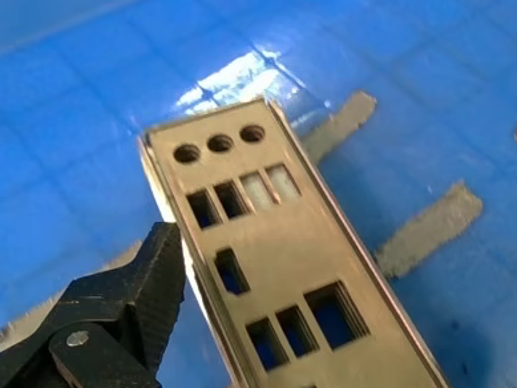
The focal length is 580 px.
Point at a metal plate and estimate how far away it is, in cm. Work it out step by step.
Pixel: (372, 379)
Edge pixels: (227, 362), (376, 270)
Span in the image = √((376 − 227)² + (362 − 270)²) = 175 px
Physical span ≈ 5.0 cm
Depth = focal length × physical span / span in the image = 580 × 5.0 / 175 = 16.6 cm
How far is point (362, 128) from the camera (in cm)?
22.7
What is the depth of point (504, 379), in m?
0.172
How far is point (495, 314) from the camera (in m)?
0.184
